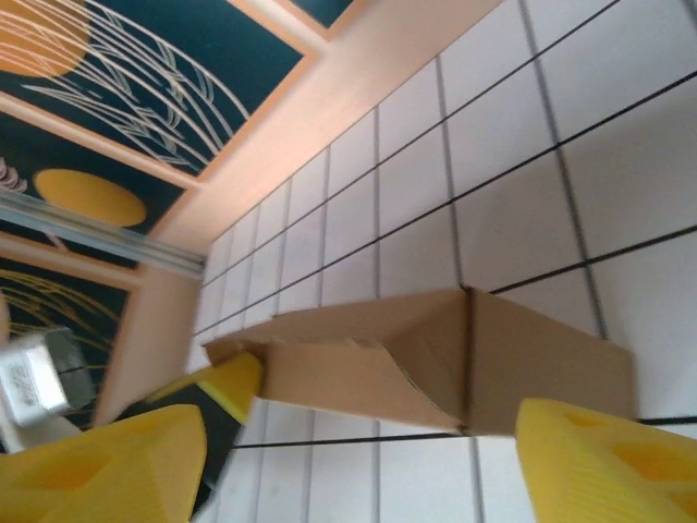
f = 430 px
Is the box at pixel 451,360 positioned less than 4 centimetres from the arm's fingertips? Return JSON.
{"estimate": false}

